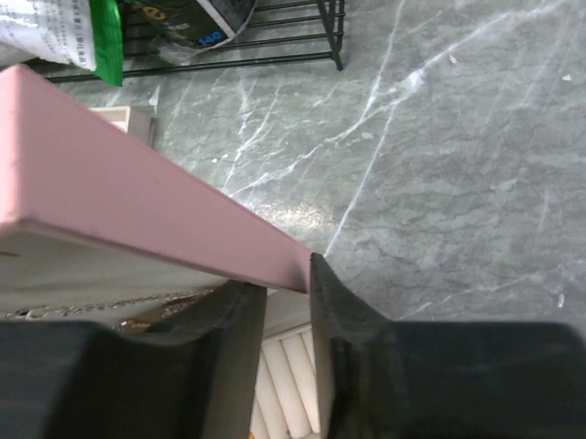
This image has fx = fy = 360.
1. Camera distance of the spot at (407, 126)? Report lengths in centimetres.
approx. 27.4 cm
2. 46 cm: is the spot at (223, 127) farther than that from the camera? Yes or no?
no
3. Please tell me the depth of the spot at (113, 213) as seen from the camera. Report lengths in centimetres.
approx. 6.3 cm
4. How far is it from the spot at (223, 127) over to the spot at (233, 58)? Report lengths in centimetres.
approx. 6.2 cm
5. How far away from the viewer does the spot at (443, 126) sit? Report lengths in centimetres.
approx. 26.7 cm
